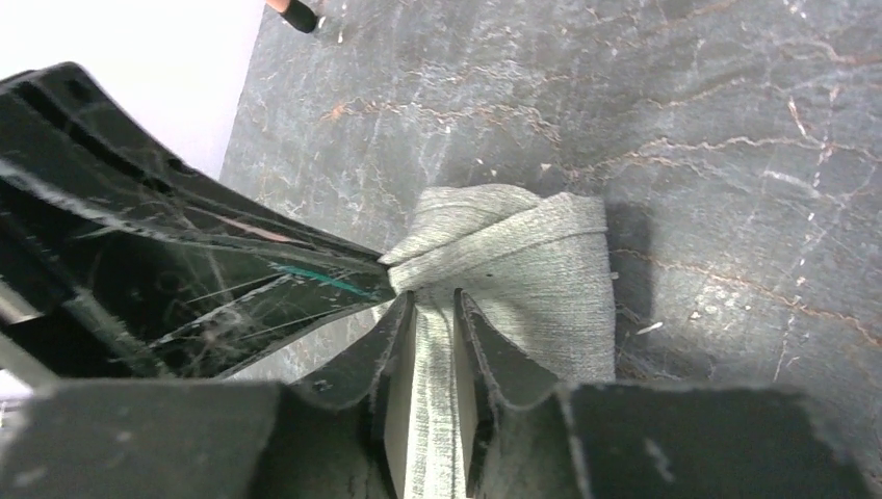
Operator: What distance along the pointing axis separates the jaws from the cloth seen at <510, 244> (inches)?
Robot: 0.4 inches
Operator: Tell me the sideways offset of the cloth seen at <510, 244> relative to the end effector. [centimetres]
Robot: 2.4 centimetres right
